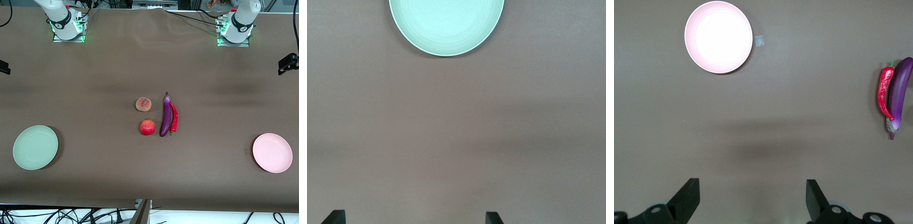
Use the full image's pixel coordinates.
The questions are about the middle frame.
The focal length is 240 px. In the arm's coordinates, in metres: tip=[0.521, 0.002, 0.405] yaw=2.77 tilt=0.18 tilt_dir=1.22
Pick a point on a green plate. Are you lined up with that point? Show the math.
Green plate: at (445, 15)
Spot straight below the gripper: (426, 104)
Error right in the picture: about 0.045 m
Error up in the picture: about 0.186 m
Picture right, in the arm's axes = (cos(yaw), sin(yaw)) = (cos(2.77), sin(2.77)) = (-0.932, 0.363)
Picture up, in the arm's axes = (-sin(yaw), cos(yaw)) = (-0.363, -0.932)
Move = error right * picture right + error up * picture up = 0.045 * (-0.932, 0.363) + 0.186 * (-0.363, -0.932) = (-0.109, -0.157) m
Target = tip + move = (0.521, 0.002) + (-0.109, -0.157) = (0.412, -0.155) m
Length of the move = sqrt((-0.109)^2 + (-0.157)^2) = 0.191 m
Lined up (within 0.02 m)? 0.191 >= 0.02, so no
